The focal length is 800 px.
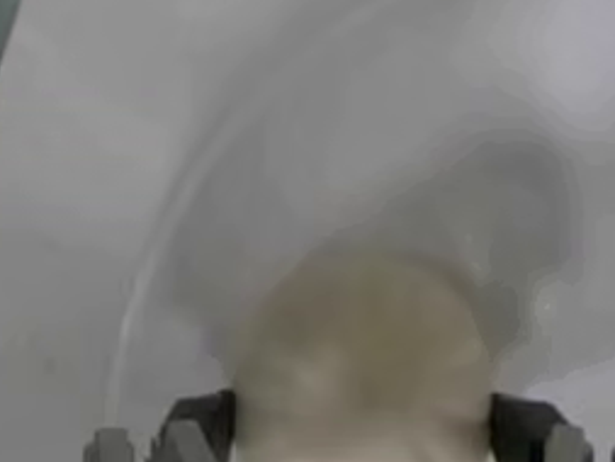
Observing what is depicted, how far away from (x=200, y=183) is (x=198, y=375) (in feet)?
0.19

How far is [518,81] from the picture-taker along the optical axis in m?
0.24

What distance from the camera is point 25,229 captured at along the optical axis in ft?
0.86

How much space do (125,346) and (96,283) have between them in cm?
3.5

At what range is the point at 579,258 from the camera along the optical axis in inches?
9.57

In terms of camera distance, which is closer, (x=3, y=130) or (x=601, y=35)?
(x=601, y=35)

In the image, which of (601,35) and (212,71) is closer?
(601,35)

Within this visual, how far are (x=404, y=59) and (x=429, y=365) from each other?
0.295 ft

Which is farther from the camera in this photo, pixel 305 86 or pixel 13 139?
pixel 13 139

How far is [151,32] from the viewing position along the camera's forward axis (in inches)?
10.33

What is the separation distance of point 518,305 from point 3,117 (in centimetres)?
17.8

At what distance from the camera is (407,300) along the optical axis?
0.763 feet

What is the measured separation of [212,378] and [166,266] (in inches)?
1.47

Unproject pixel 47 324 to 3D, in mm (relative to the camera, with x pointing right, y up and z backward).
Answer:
(-85, -30, -262)

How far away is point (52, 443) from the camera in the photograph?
26.0 centimetres

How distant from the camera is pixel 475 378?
230 mm

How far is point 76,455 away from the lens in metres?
0.26

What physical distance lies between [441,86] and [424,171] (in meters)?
0.03

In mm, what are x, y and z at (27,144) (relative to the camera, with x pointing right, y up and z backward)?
(-93, 29, -265)

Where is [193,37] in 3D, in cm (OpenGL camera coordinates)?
(-3.7, 6.3, -26.1)

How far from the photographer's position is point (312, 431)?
8.82 inches
